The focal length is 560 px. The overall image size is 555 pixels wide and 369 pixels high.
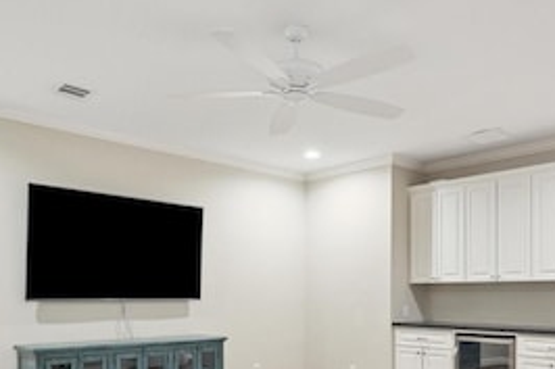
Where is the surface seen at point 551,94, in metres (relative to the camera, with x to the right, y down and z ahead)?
(1.95, -0.60, 4.06)

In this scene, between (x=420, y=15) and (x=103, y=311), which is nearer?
(x=420, y=15)

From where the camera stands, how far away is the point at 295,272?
6257mm

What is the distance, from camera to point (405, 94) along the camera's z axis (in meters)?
4.11

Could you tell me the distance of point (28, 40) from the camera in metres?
3.40

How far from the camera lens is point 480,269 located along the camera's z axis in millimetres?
5187

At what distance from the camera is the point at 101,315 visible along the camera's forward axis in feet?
15.7

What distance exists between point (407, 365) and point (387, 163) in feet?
6.72

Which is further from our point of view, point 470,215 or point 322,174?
point 322,174

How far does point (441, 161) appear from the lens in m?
5.98

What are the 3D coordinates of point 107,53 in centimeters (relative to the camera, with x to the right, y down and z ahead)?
(-99, -73, 354)

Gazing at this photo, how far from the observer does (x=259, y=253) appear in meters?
5.98

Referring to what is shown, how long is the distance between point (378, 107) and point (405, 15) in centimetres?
56

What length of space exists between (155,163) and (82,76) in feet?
5.13

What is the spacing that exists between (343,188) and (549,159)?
2066 millimetres

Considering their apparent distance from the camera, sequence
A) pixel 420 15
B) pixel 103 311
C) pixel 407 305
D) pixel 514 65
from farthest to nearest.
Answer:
pixel 407 305, pixel 103 311, pixel 514 65, pixel 420 15

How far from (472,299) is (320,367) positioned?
5.94 feet

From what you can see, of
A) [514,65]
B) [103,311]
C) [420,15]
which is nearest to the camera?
[420,15]

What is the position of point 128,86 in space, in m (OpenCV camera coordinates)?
(-1.01, -0.63, 4.05)

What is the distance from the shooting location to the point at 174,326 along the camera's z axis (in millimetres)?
5199

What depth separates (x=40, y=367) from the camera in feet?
12.9

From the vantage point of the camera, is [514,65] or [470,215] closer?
[514,65]

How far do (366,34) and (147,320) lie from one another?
3.22 m
